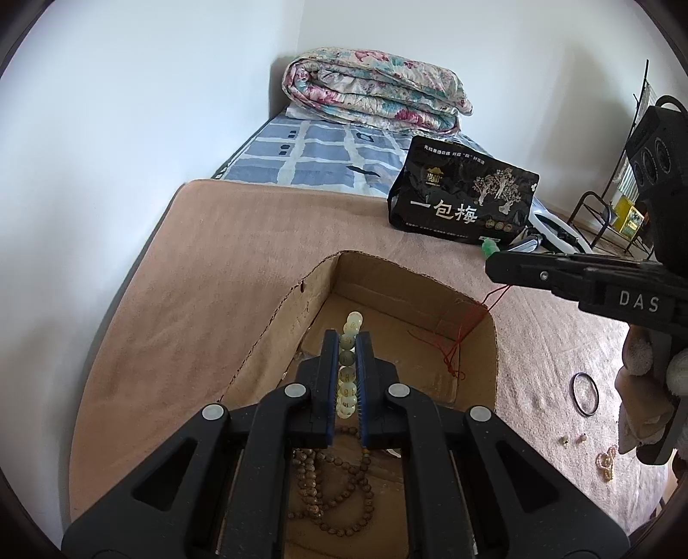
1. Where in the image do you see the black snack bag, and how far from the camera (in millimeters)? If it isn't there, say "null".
(460, 195), 359 mm
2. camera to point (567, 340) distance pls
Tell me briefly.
289 mm, roughly.
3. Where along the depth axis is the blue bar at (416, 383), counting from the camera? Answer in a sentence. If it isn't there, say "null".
null
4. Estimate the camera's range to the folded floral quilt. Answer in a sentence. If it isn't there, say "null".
It's about 825 mm away.
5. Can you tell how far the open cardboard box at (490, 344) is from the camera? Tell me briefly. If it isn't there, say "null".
About 204 mm.
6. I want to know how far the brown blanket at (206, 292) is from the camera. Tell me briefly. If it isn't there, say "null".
260 mm, roughly.
